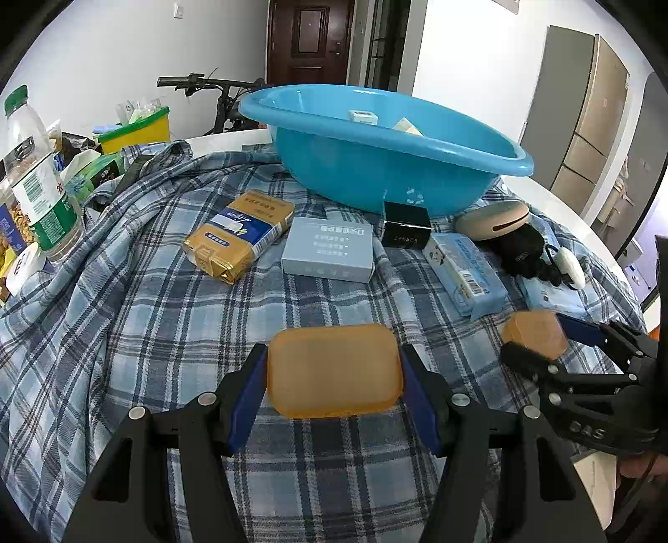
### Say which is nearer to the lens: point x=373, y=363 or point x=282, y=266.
point x=373, y=363

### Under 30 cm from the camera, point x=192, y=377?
yep

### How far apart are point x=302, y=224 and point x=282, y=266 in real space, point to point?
around 4 cm

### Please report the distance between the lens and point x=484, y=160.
around 14 cm

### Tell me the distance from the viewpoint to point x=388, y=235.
around 20 cm

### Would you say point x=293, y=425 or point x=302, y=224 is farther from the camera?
point x=302, y=224

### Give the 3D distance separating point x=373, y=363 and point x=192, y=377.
around 11 cm

